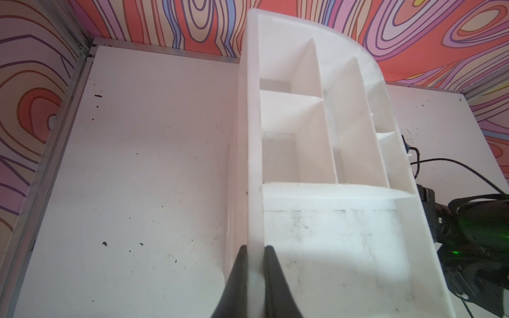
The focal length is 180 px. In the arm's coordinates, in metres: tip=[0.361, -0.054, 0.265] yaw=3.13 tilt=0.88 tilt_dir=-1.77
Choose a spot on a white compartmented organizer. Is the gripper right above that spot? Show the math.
White compartmented organizer: at (324, 199)
Going straight down, the gripper lands at: (255, 256)
Offset right in the image ≈ 0.073 m
Offset up in the image ≈ 0.038 m
Image right, in the arm's axes = (cos(yaw), sin(yaw)) = (cos(3.13), sin(3.13)) = (-1.000, 0.012)
Image up, in the arm's axes = (-sin(yaw), cos(yaw)) = (-0.012, -1.000)
Move = offset right × image right + offset up × image up = 0.073 × (-1.000, 0.012) + 0.038 × (-0.012, -1.000) = (-0.073, -0.037) m
Goal = tip + move = (0.361, -0.054) + (-0.073, -0.037) = (0.288, -0.091) m
Length of the move = √((-0.073)² + (-0.037)²) = 0.082 m
Lined up (within 0.02 m)? 0.082 ≥ 0.02, so no
